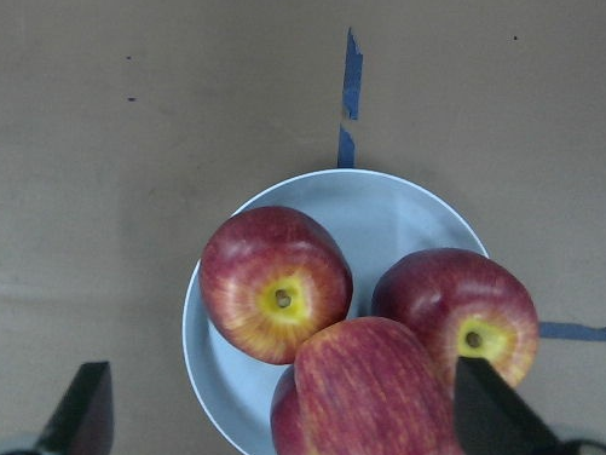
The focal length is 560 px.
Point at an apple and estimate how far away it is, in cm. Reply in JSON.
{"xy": [275, 274], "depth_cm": 26.0}
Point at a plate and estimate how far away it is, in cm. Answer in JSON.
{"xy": [379, 216], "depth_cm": 32.7}
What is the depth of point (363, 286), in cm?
33.2
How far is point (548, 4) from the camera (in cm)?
33.1
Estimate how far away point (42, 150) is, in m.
0.324
